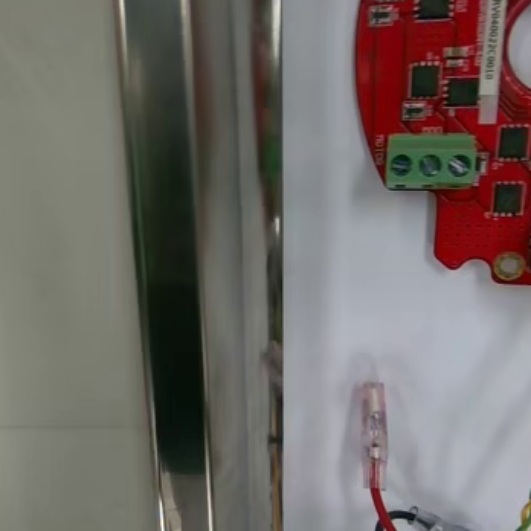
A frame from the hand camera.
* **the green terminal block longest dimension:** 1.5 centimetres.
